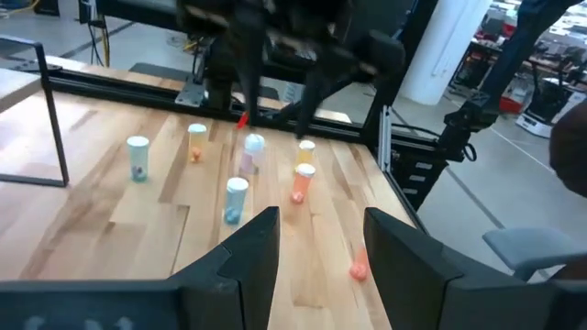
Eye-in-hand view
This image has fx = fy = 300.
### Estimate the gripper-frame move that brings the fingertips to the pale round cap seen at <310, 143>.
right: 13 millimeters, then down: 84 millimeters, then forward: 412 millimeters

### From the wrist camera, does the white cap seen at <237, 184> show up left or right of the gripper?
left

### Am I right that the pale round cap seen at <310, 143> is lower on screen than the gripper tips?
no

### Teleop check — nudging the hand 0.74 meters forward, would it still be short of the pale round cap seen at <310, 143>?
no

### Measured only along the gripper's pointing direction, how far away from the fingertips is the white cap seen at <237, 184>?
about 250 millimeters

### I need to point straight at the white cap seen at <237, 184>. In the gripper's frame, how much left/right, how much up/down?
left: 86 millimeters, then down: 94 millimeters

